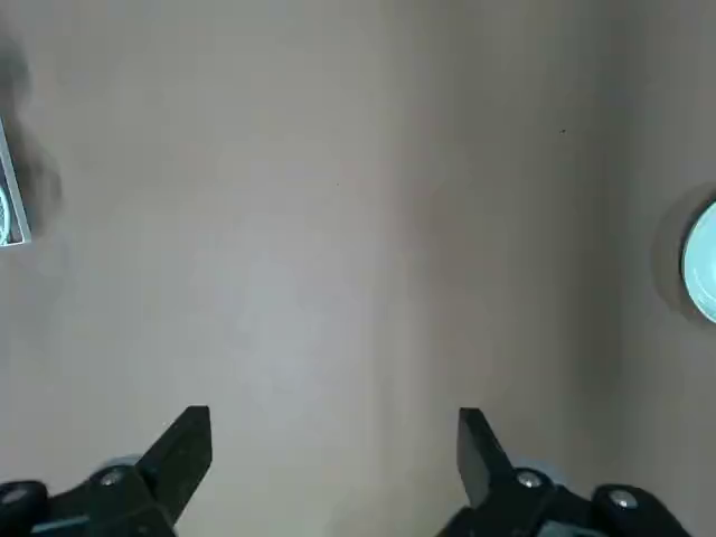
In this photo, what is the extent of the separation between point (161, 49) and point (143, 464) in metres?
0.57

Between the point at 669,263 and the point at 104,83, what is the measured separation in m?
0.77

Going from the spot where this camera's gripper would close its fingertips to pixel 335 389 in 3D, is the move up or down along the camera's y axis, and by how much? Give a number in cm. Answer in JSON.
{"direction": "down", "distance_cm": 10.9}

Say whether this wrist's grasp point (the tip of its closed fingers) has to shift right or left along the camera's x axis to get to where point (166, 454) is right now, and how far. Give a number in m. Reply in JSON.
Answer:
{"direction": "left", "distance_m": 0.042}

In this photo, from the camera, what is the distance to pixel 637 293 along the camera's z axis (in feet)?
1.90

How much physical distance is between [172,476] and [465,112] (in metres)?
0.54

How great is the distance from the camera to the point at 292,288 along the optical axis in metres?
0.58

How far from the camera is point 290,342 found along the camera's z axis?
0.59 meters

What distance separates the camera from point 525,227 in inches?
22.37

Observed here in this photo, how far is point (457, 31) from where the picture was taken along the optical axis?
0.53 metres

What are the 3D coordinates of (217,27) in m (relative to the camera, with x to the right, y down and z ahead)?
(-0.177, -0.307, 0.535)

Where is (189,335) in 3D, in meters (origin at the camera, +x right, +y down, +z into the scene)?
(-0.232, 0.082, 0.591)

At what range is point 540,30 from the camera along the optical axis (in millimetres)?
534

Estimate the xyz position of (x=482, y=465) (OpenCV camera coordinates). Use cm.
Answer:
(3.1, 4.8, 10.9)

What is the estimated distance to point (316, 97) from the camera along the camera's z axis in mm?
546

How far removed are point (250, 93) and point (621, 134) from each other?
0.48 meters

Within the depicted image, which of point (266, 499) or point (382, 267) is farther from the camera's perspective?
point (266, 499)

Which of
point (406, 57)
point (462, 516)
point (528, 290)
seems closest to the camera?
point (462, 516)

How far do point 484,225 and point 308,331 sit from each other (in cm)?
27.4

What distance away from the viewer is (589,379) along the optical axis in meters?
0.60

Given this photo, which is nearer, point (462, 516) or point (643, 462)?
point (462, 516)

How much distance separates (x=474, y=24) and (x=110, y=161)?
49.4cm

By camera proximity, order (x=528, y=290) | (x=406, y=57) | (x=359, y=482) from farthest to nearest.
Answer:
(x=359, y=482) > (x=528, y=290) > (x=406, y=57)

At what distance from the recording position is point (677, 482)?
24.28 inches

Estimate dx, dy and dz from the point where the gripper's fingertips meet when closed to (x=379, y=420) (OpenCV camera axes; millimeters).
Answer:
(36, 153, 452)

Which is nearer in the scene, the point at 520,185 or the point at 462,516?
the point at 462,516

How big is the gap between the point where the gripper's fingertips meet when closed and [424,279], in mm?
435
